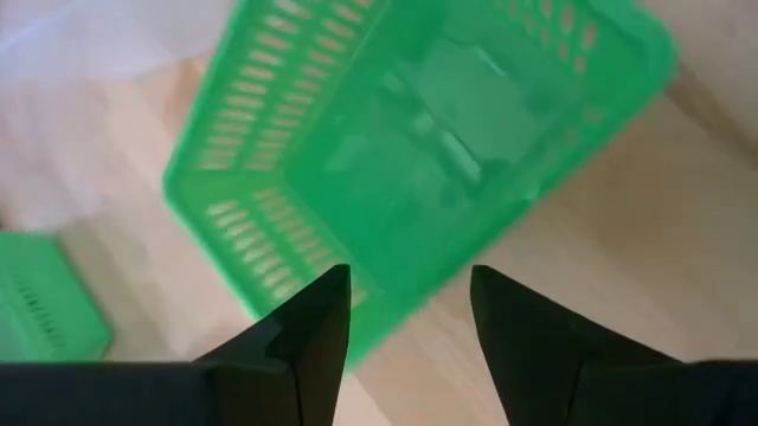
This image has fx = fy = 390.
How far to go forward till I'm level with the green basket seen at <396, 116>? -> 7.8 centimeters
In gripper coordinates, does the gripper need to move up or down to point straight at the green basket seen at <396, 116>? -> up
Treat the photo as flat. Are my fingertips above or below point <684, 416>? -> above
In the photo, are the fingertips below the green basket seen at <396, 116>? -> yes
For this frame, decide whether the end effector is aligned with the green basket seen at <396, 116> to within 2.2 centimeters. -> no
